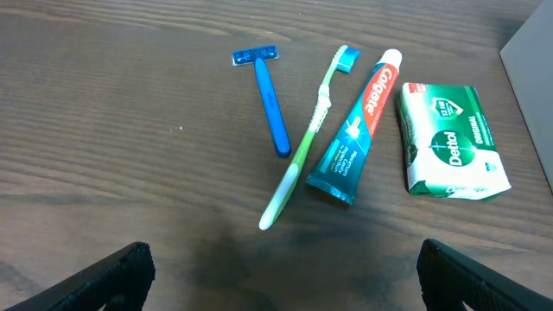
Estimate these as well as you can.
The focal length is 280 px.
Question: Give me the in-plane correction for aiming the gripper at the blue razor. A rough figure will do.
Answer: 2 centimeters left / 4 centimeters up

Question: What advance is still needed to bring the fingertips level with the blue razor? A rough figure will do.
Answer: 20 centimeters

